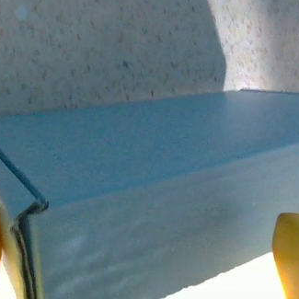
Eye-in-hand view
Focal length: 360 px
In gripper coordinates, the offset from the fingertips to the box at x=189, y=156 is two centimetres right, one centimetre up and two centimetres forward.
